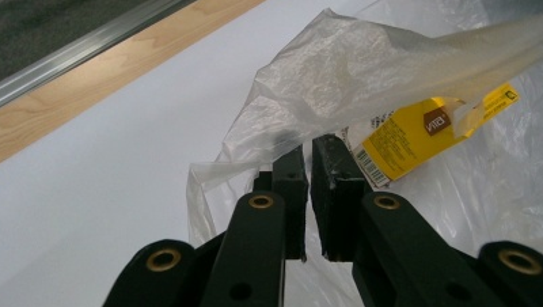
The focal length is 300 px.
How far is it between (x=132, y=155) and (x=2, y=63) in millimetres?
1143

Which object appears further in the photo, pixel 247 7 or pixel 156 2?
pixel 156 2

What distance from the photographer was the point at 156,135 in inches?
10.10

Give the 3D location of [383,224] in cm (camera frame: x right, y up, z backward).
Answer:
(2.5, -1.6, -6.5)

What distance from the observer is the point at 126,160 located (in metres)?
0.245

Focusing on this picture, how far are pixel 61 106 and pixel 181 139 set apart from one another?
0.399ft

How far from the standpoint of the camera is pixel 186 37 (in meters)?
0.328

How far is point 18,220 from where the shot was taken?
0.217 m

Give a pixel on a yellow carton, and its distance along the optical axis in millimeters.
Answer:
[431,129], 187 millimeters

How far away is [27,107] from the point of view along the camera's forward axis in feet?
0.886

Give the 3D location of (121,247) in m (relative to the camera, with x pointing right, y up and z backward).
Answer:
(-0.112, -0.070, -0.220)

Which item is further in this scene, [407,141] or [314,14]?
[314,14]

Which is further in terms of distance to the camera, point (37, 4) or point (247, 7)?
point (37, 4)

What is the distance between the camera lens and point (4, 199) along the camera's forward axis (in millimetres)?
221

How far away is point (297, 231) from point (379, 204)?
0.024 meters

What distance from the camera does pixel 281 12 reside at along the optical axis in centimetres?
33.6

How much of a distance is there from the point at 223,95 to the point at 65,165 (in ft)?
0.467

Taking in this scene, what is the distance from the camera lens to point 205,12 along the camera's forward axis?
0.346 meters
